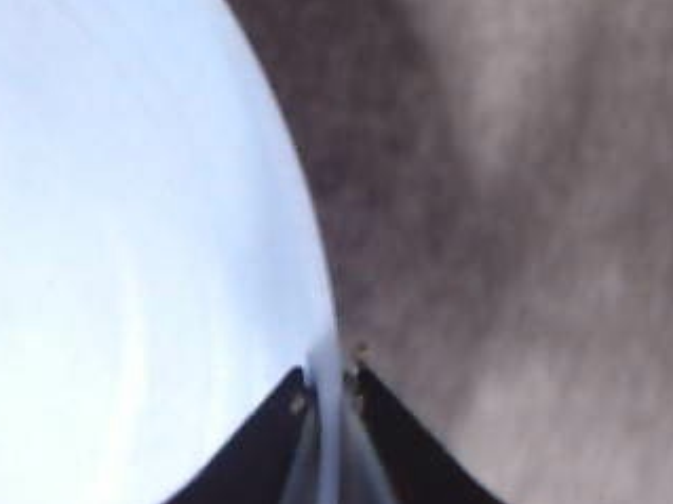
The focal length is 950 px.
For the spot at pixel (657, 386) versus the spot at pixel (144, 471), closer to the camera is the spot at pixel (657, 386).
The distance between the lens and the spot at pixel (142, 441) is 158 mm.
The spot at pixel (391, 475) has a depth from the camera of 98 mm.
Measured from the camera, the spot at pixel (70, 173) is 152 mm away.
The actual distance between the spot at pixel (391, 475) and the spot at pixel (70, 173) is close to 81 mm.
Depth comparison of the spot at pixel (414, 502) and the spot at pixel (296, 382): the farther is the spot at pixel (296, 382).
